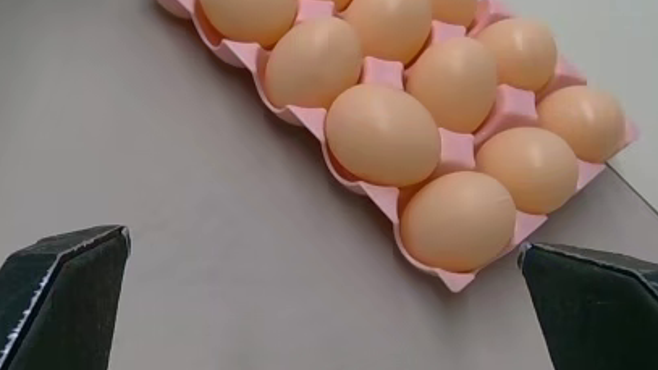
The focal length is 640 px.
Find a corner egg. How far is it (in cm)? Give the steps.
Location: (312, 65)
Endpoints: (267, 63), (361, 63)
Size in pixels = 361 - 267 = 94 px
Real size ≈ 4.0 cm
Depth = focal length × real size / size in pixels = 640 × 4.0 / 94 = 27.2 cm
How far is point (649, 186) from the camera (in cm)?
31.6
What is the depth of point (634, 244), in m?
0.298
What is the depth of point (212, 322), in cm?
24.9
